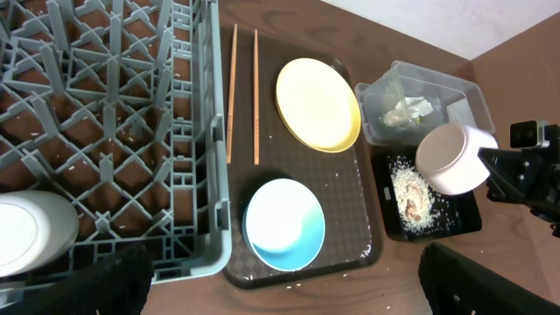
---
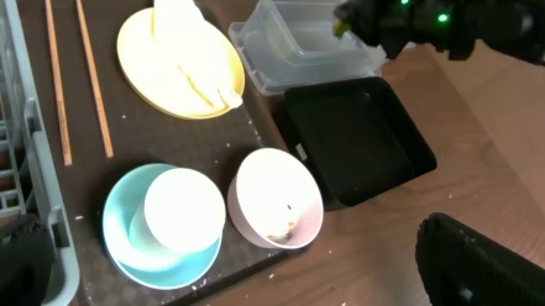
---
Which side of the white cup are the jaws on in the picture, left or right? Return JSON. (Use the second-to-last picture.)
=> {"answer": "left"}
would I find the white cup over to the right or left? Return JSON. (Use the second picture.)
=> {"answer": "left"}
